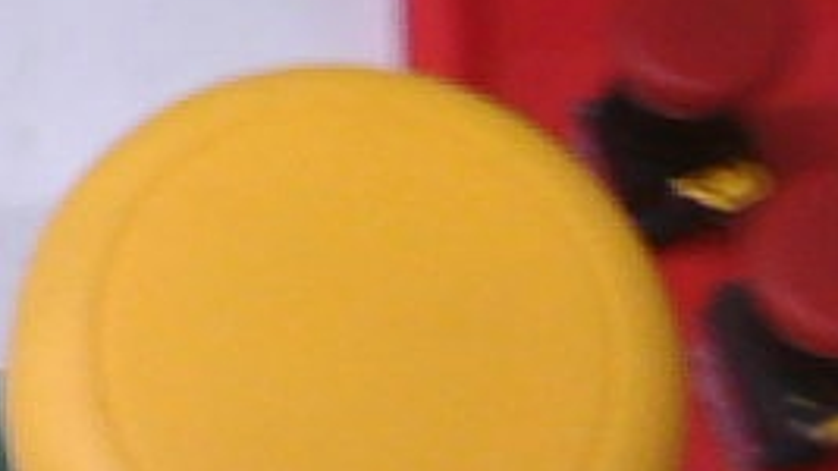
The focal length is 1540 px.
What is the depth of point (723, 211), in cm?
33.7
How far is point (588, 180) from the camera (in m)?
0.087
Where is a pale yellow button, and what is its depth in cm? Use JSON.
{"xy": [346, 381], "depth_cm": 7.9}
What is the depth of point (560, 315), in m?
0.081
